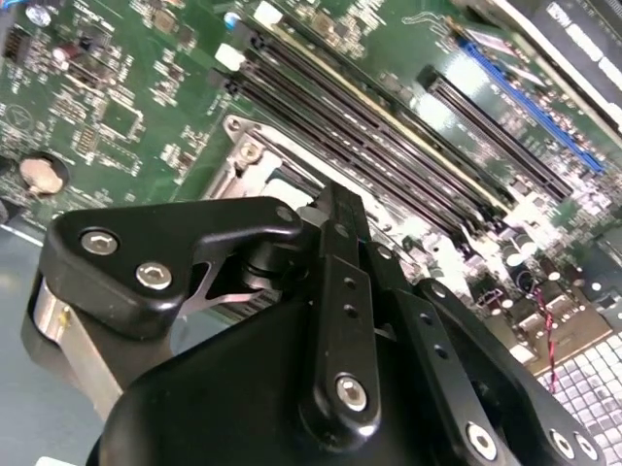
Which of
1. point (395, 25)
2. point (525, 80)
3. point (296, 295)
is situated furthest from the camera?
point (395, 25)

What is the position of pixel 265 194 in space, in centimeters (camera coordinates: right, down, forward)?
(-2.1, -1.8, 18.7)

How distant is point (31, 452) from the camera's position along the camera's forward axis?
150 millimetres

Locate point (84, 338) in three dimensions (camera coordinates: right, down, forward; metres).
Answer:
(-0.040, 0.019, 0.068)

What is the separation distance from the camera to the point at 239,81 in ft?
0.517

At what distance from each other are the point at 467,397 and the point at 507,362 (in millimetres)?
30

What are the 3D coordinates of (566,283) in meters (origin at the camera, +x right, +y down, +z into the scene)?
(0.145, 0.030, 0.216)

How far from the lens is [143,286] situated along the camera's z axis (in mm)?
69

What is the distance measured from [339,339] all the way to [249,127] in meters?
0.129

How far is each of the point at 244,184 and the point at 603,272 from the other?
0.647 feet

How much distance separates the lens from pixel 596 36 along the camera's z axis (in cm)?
9.3

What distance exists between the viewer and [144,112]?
6.94 inches

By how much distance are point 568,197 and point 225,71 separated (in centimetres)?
17.5

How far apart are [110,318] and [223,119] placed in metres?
0.127

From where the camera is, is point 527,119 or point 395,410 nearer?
point 395,410

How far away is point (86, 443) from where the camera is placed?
163mm

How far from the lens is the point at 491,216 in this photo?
0.611 feet

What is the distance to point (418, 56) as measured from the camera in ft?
0.522

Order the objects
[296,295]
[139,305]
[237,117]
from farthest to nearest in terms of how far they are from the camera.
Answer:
[237,117], [296,295], [139,305]

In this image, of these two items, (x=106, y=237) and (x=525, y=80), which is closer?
(x=106, y=237)

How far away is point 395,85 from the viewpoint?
16.6 centimetres

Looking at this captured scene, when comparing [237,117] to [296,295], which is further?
[237,117]

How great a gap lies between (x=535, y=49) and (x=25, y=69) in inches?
7.75
